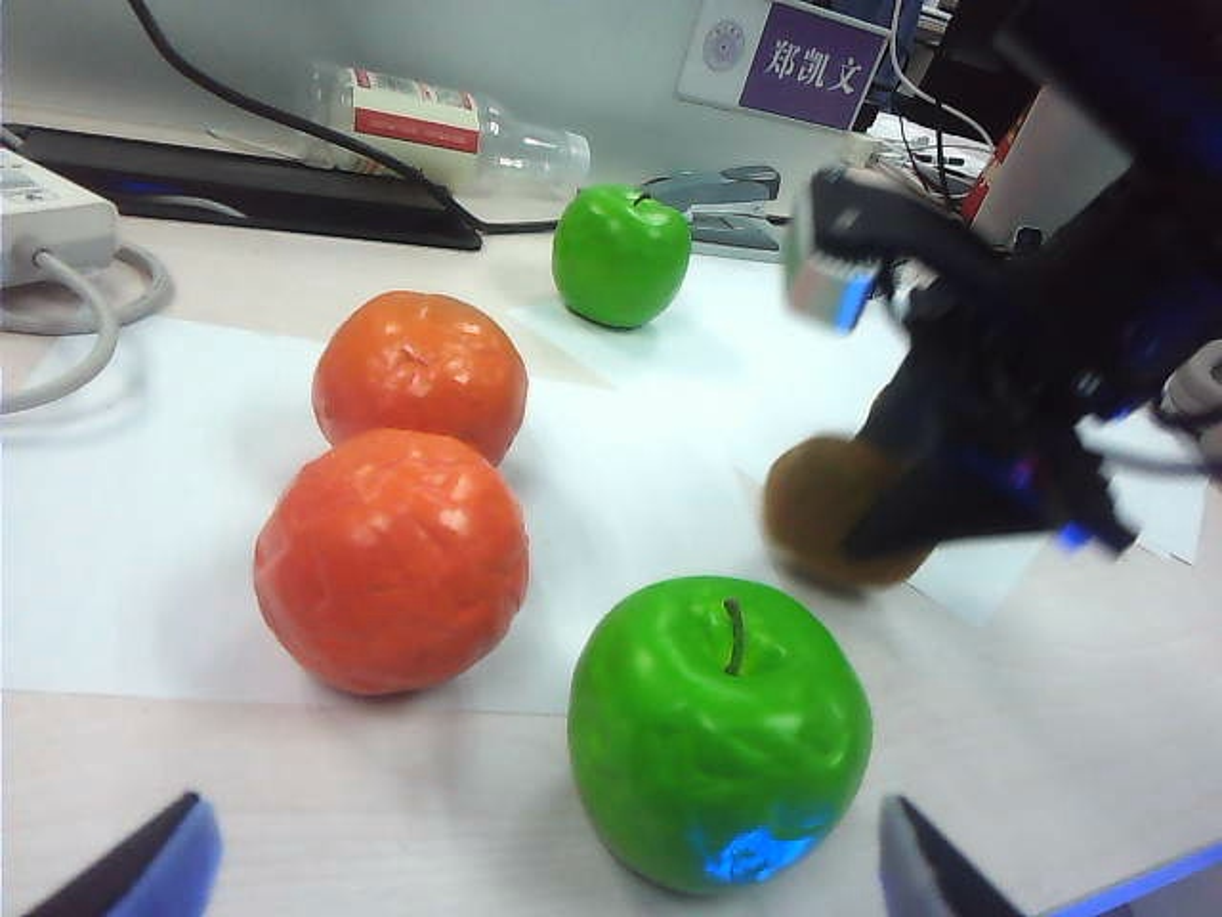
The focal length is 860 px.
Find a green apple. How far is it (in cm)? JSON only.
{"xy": [718, 736], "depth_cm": 20.3}
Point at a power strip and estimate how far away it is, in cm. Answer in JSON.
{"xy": [48, 191], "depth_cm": 36.9}
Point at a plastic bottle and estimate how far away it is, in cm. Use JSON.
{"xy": [449, 130], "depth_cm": 58.3}
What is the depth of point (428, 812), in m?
0.237
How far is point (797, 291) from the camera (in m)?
0.276
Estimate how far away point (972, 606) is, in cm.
38.5
